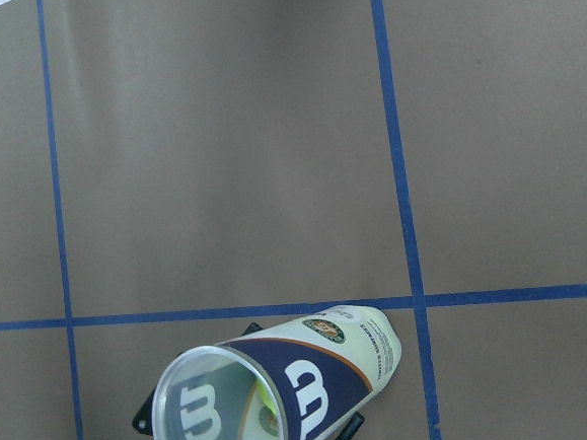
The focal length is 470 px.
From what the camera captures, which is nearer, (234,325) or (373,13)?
(373,13)

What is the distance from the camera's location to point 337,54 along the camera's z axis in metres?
0.418

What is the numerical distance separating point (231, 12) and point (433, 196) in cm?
26.6

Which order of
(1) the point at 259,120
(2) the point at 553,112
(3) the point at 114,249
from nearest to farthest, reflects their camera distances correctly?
1. (2) the point at 553,112
2. (1) the point at 259,120
3. (3) the point at 114,249

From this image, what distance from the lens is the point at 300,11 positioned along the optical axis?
1.418 feet

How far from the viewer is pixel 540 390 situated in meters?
0.352

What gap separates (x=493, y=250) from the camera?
366 mm

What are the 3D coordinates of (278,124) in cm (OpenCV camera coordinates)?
(-1.4, -9.0, 44.1)

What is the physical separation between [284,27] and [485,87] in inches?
7.50

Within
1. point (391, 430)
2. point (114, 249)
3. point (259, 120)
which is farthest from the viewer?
point (114, 249)

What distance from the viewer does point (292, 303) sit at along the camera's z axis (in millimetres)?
434

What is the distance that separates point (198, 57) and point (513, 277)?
359mm

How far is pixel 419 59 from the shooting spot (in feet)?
1.278

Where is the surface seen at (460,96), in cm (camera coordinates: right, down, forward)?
(13.5, -10.0, 37.6)

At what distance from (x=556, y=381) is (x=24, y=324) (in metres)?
0.572

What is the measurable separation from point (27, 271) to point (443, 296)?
0.485 metres

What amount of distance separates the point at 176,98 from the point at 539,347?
1.324ft

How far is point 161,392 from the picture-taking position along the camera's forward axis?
0.800 ft

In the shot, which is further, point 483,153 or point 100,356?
point 100,356

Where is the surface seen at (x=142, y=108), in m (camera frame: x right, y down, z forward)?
(-0.162, -0.119, 0.505)

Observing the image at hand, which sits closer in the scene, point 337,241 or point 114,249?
point 337,241

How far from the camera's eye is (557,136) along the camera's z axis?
0.348 meters

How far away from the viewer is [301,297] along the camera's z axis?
0.431 m
